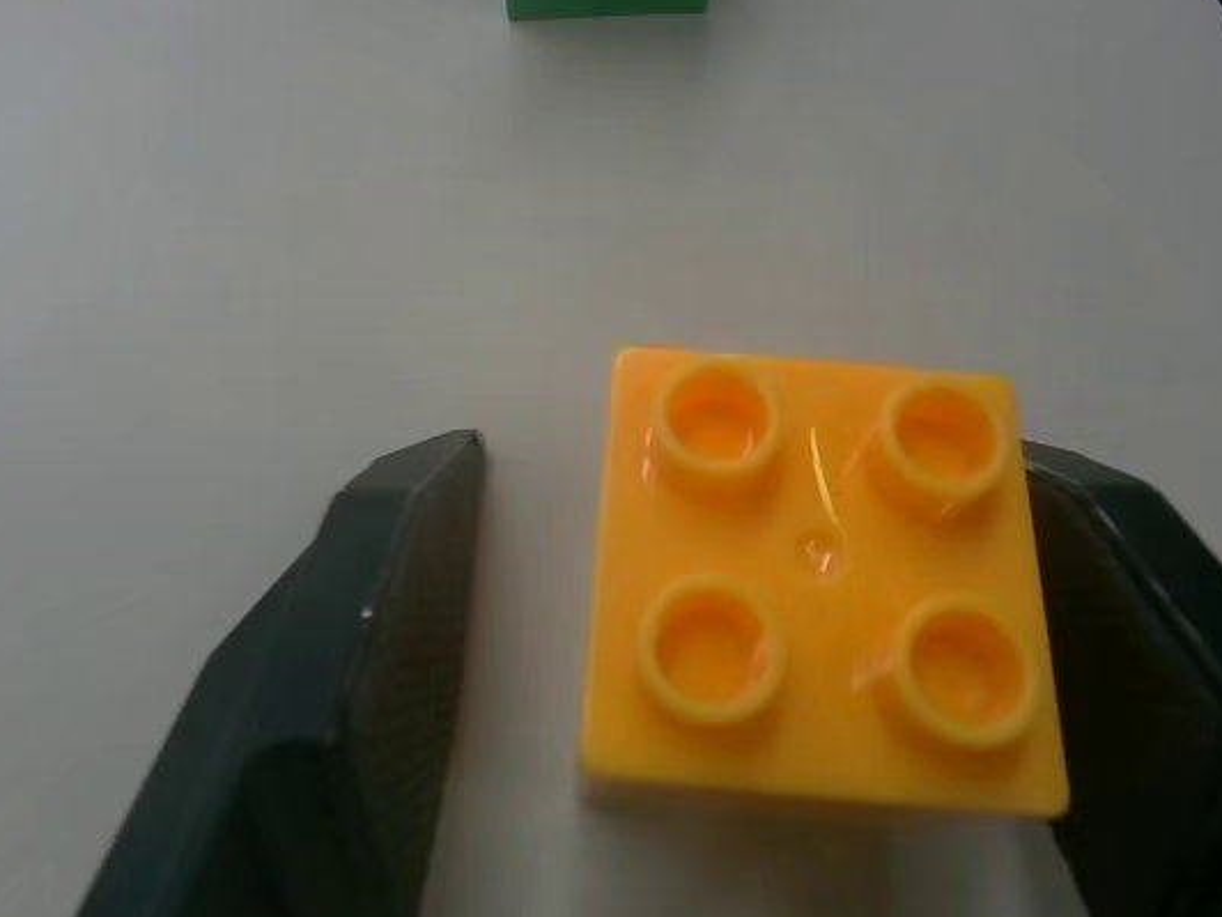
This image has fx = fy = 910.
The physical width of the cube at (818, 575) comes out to 0.035 m.
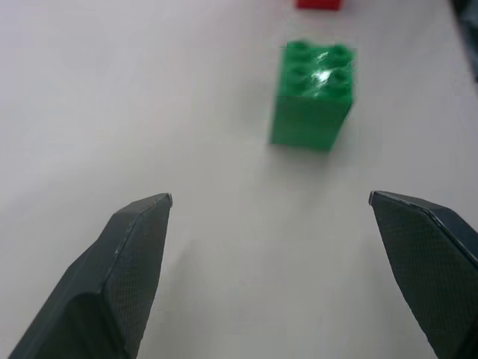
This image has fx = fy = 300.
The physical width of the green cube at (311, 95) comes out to 0.031 m.
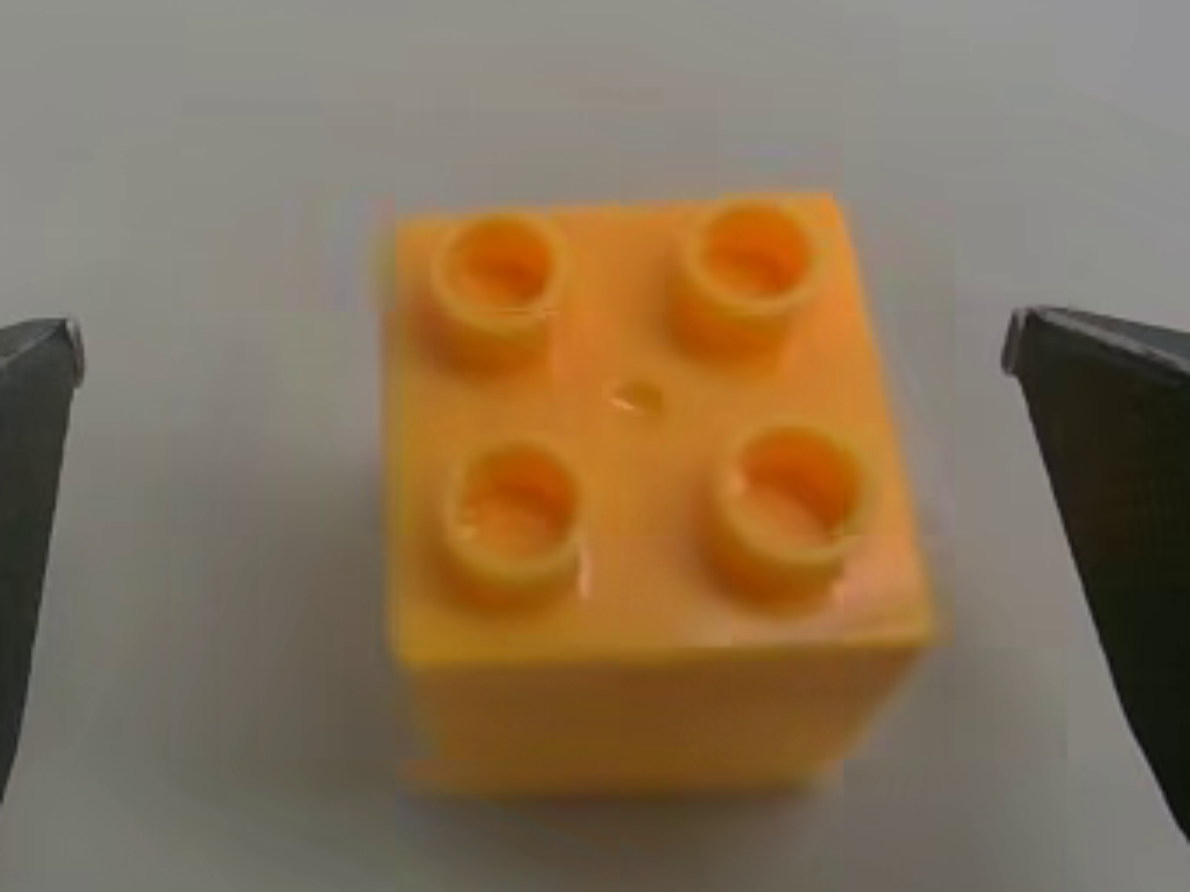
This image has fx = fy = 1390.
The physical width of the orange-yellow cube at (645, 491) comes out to 0.031 m.
